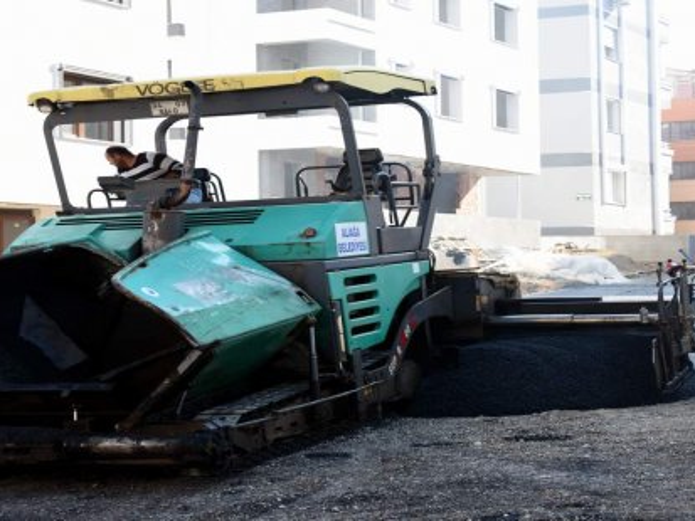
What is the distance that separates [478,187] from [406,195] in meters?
33.4

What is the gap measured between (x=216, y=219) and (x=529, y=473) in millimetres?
2819

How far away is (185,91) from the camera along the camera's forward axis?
9.89 metres

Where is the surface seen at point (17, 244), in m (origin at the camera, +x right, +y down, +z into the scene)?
(-2.17, -0.10, 9.50)

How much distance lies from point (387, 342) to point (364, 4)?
1048 inches

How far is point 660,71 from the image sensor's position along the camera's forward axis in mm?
60957

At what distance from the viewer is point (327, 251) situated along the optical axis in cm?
936

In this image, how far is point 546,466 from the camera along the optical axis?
8550mm

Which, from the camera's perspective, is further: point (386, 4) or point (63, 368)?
point (386, 4)

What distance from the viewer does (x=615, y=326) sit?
12.2 m

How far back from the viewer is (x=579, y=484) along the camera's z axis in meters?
7.88

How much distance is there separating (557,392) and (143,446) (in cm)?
450

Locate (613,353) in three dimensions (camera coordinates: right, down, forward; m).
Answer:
(2.23, 0.78, 12.04)

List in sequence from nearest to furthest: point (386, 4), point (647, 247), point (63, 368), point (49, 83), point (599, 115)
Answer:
point (63, 368), point (49, 83), point (386, 4), point (647, 247), point (599, 115)

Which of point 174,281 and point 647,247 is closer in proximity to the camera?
point 174,281

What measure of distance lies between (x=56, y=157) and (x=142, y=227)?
1766 millimetres

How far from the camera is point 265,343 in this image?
8721 millimetres

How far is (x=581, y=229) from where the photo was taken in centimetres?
5220

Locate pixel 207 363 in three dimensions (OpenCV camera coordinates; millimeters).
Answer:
(-779, 577, 8047)

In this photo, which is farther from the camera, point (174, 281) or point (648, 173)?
point (648, 173)

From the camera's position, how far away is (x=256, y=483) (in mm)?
8323

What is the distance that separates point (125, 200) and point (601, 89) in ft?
145

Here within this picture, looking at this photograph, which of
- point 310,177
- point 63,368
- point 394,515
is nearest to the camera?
point 394,515
